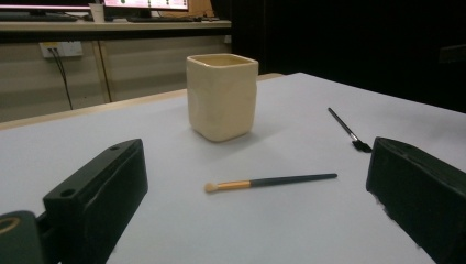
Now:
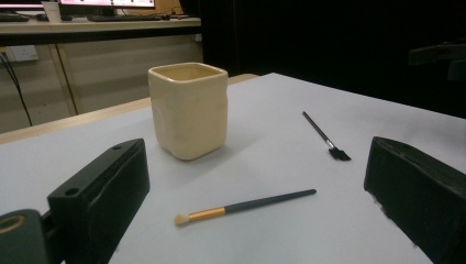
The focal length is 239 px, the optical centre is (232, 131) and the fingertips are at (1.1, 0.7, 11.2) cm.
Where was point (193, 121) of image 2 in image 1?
[225, 104]
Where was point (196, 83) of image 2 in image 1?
[229, 68]
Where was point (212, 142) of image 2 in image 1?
[240, 127]
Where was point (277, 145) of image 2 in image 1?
[301, 135]
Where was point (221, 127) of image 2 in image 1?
[249, 113]
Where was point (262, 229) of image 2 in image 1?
[283, 202]
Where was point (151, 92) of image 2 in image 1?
[187, 77]
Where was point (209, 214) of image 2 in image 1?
[236, 185]
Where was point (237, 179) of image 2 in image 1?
[262, 160]
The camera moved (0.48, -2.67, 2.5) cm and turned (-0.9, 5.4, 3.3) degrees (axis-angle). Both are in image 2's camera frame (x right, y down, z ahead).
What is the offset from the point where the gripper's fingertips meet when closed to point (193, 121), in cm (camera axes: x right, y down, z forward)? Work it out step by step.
In image 1: (225, 104)
Lens distortion: small
Corrected for the turn = (225, 104) rotated by (0.9, -5.4, -3.3) degrees = (201, 101)
Disparity in y = 101 - 121 = -20 px
Pixels from centre = 101 - 131 = -30 px
Depth = (focal length * move down - pixels from centre * move ahead) / disparity = (239 * (-2.67) - (-30) * 2.5) / (-20) = (-638.13 - (-75)) / (-20) = -563.13 / (-20) = 28.2 cm
Right of the camera = (x - centre x) * depth / focal length = (193 - 232) * 28.2 / 239 = -4.6 cm
Down from the camera = (y - centre y) * depth / focal length = (121 - 131) * 28.2 / 239 = -1.2 cm
Offset = (right, down, depth) - fingertips = (-4.6, -1.2, 28.2) - (1.1, 0.7, 11.2) = (-5.7, -1.9, 17.0) cm
Between the fingers? no
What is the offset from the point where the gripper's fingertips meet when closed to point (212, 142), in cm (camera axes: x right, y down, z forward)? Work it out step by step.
In image 1: (240, 127)
Lens distortion: small
Corrected for the turn = (240, 127) rotated by (0.9, -5.4, -3.3) degrees = (217, 123)
Disparity in y = 123 - 142 = -19 px
Pixels from centre = 123 - 131 = -8 px
Depth = (focal length * move down - pixels from centre * move ahead) / disparity = (239 * (-2.67) - (-8) * 2.5) / (-19) = (-638.13 - (-20)) / (-19) = -618.13 / (-19) = 32.5 cm
Right of the camera = (x - centre x) * depth / focal length = (212 - 232) * 32.5 / 239 = -2.7 cm
Down from the camera = (y - centre y) * depth / focal length = (142 - 131) * 32.5 / 239 = 1.5 cm
Offset = (right, down, depth) - fingertips = (-2.7, 1.5, 32.5) - (1.1, 0.7, 11.2) = (-3.8, 0.8, 21.3) cm
Between the fingers? no
